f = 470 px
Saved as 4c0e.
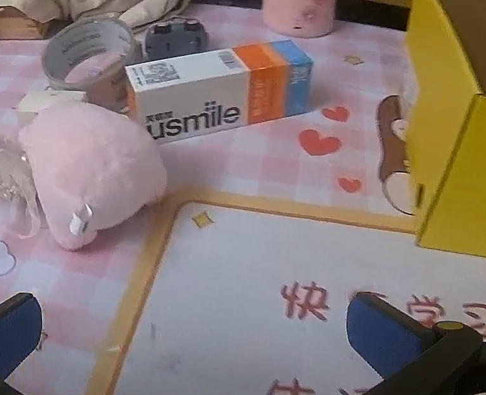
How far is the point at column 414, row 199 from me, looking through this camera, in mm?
324 mm
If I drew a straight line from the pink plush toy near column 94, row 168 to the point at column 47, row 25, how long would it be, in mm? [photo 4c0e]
346 mm
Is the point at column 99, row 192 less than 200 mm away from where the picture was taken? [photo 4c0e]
no
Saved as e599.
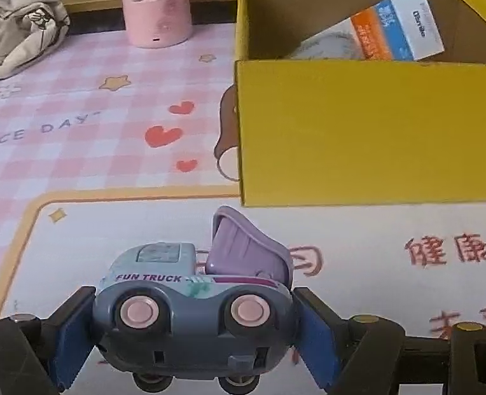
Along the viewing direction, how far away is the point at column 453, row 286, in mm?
291 mm
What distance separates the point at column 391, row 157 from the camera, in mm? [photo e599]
317 mm
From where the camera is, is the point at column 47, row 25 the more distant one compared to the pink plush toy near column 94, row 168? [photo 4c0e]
yes
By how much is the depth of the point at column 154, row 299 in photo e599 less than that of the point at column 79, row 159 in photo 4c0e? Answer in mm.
134 mm
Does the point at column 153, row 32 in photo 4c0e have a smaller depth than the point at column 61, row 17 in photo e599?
yes
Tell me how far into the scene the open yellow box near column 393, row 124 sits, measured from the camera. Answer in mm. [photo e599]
298 mm
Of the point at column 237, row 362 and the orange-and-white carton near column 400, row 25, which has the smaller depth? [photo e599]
the point at column 237, row 362
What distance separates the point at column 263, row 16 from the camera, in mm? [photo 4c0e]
532 mm
